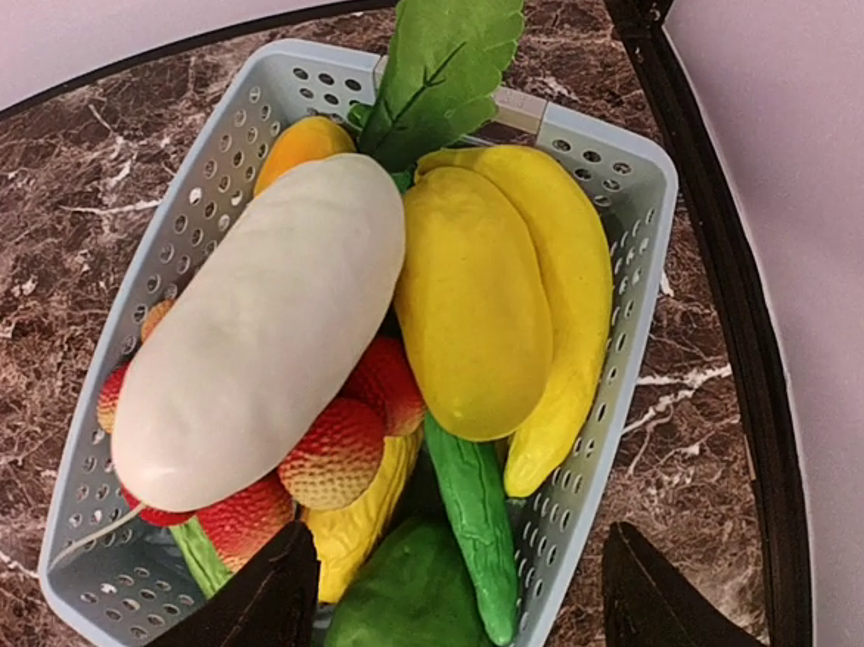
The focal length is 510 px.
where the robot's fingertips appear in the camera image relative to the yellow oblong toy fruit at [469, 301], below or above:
below
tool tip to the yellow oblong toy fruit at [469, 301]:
85 millimetres
